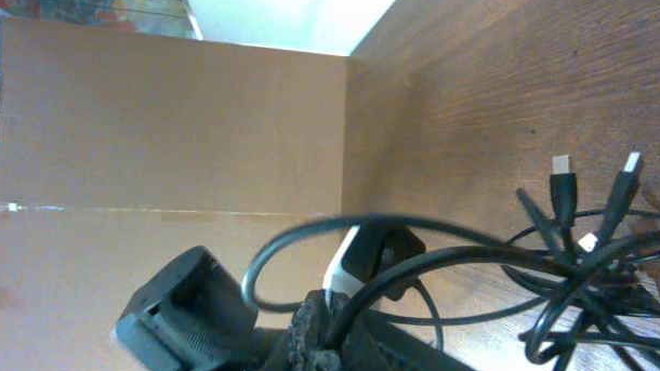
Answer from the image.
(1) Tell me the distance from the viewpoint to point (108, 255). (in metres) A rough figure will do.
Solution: Around 0.79 m.
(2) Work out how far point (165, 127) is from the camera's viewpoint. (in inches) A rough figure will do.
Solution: Close to 32 in.
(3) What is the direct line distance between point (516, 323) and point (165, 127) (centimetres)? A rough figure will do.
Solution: Looks like 78 cm.
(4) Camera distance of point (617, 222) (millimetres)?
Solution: The camera is 220 mm from point (617, 222).
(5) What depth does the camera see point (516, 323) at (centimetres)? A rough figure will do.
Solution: Depth: 30 cm.
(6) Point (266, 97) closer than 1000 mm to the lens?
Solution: Yep
